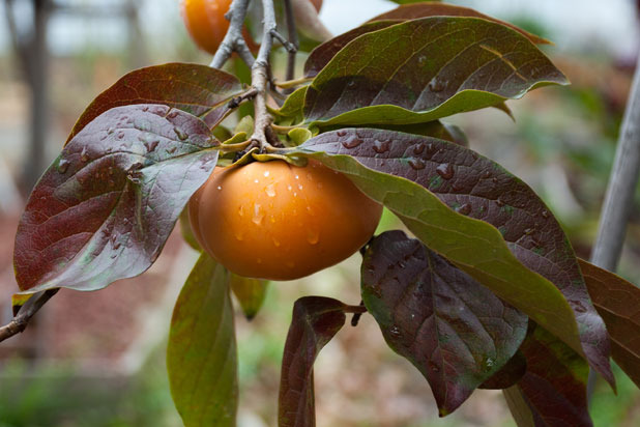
(1) Can u tell how long the reddish brown leaf at (483,203) is
In cm, please. Number only.
Solution: 13.8
(2) What is the real-world size of the persimmon at (282,219) at its longest, in cm? Number only.
Solution: 7.4
(3) Estimate how far from the lens the persimmon at (282,219) is. In cm, please. Number only.
Solution: 38.1
